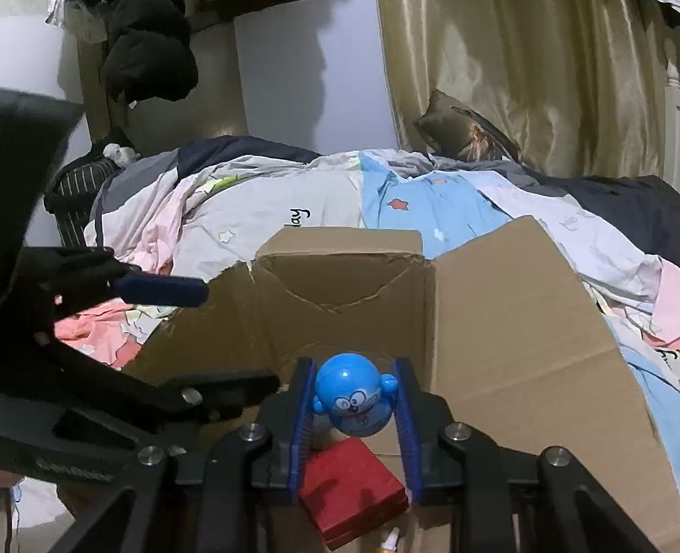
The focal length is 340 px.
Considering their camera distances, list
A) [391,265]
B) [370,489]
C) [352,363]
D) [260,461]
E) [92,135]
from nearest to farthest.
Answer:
[260,461]
[352,363]
[370,489]
[391,265]
[92,135]

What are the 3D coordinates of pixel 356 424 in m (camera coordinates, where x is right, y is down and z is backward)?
(0.005, 0.046, -0.097)

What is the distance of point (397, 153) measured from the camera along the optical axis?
78.2 centimetres

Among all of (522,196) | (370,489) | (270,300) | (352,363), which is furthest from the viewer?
(522,196)

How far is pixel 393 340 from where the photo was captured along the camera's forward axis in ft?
0.981

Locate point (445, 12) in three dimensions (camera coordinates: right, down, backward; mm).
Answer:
(370, -959, -902)

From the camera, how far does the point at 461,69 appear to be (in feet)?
3.288

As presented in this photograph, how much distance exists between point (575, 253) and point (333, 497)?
43.4cm

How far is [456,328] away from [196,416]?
122mm

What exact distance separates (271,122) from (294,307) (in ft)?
3.817

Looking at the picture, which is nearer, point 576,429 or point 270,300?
point 576,429

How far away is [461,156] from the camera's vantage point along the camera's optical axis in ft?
2.837

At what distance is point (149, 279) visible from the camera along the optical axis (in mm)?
163

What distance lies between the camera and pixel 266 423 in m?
0.081

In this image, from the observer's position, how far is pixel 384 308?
0.937 feet

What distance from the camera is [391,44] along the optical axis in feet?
3.172

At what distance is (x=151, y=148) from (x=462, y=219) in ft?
5.018

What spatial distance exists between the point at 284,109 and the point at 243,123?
7.51 inches

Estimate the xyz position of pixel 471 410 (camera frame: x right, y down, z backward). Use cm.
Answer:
(4.8, 4.9, -11.0)

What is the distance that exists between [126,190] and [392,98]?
0.914 m

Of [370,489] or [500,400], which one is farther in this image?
[370,489]

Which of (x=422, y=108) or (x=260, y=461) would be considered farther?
(x=422, y=108)

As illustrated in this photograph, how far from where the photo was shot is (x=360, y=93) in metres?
1.125
